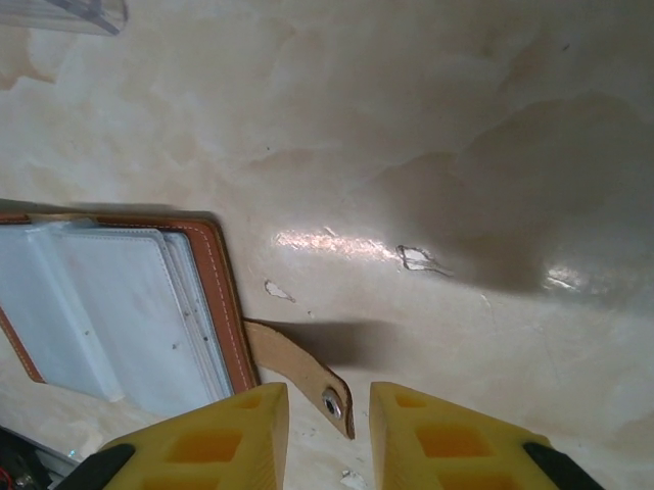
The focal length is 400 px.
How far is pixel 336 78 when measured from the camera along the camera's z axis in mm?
99

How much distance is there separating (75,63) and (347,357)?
0.134m

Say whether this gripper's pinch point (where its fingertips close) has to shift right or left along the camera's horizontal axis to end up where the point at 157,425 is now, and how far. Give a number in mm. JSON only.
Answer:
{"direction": "left", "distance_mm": 30}

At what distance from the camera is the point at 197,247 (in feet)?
0.456

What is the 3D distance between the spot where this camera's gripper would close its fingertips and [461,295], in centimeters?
4.7

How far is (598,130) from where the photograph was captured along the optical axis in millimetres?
82

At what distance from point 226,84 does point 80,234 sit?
85 millimetres

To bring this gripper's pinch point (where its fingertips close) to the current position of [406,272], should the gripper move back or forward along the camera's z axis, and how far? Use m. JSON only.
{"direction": "forward", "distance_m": 0.023}

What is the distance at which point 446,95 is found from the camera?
91 millimetres

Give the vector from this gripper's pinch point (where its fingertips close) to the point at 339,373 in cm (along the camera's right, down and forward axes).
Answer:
(0.4, 1.0, 5.3)

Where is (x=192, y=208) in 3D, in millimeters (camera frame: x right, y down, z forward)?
(-46, -14, 138)

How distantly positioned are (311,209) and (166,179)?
0.055 m

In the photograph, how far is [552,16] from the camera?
0.254ft

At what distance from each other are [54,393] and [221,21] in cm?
26.9

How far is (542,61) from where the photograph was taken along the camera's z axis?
0.266 feet

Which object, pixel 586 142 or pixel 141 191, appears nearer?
pixel 586 142

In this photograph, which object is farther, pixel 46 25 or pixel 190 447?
pixel 46 25

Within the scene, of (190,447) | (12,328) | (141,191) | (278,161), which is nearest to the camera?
(190,447)

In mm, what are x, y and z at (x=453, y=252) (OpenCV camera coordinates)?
(34, 1, 107)

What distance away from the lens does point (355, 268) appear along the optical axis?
0.402 ft

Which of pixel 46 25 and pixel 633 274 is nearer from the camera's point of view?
pixel 633 274

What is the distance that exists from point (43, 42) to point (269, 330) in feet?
0.403

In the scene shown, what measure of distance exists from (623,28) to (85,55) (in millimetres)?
144

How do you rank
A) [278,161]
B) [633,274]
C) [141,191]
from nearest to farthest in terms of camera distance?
[633,274] → [278,161] → [141,191]

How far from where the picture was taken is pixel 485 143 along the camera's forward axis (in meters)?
0.092

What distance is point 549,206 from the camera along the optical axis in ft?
0.305

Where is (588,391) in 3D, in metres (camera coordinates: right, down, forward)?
(0.072, 0.039, 0.110)
